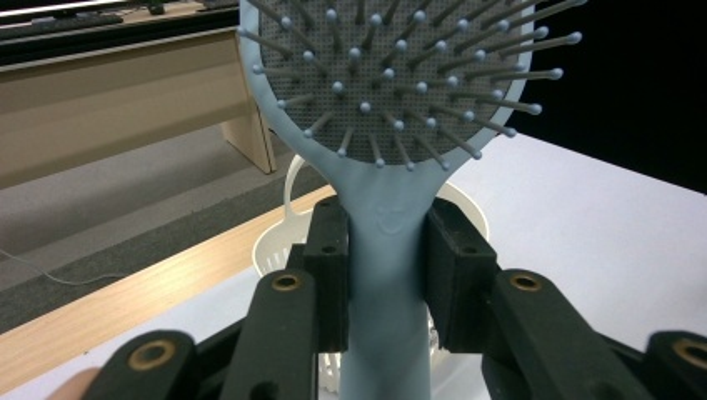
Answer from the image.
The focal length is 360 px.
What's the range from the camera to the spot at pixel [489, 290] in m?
0.07
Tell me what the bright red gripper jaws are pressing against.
The gripper jaws are black, not bright red, and they are pressing against a blue handle.
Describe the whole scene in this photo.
A black gripper holds a light blue hairbrush upright by its handle, with the bristles at the top of the view. Behind it, a white basket with a loop handle sits on a white surface with a wooden edge. Grey flooring and a pale wooden piece of furniture are visible in the background on the left.
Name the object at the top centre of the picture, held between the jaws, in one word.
Hairbrush
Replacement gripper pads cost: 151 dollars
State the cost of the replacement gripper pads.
151 dollars
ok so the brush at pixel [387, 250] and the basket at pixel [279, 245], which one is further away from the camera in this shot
basket
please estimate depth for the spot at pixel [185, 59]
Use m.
1.40
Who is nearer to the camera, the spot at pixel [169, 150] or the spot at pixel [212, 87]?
spot at pixel [212, 87]
